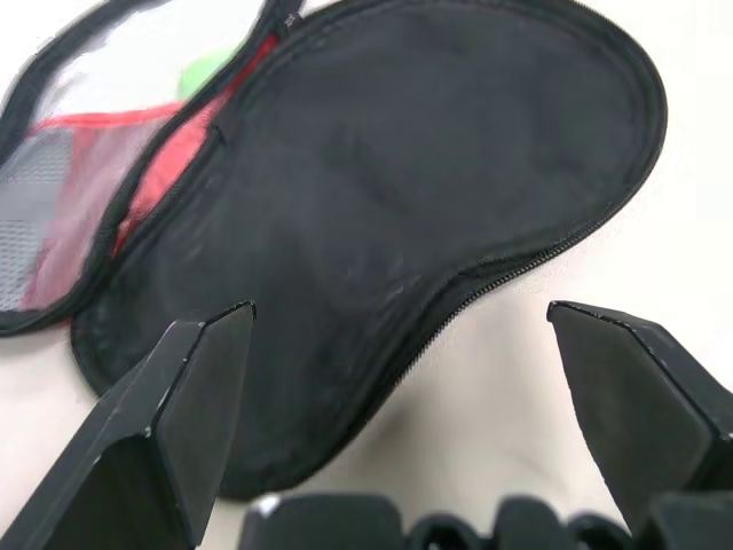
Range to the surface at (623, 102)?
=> 16.6 cm
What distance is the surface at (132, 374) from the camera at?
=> 6.7 cm
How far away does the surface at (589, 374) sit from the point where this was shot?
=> 8.9 cm
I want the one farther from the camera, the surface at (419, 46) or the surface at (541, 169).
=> The surface at (419, 46)
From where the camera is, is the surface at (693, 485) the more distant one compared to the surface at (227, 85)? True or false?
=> False
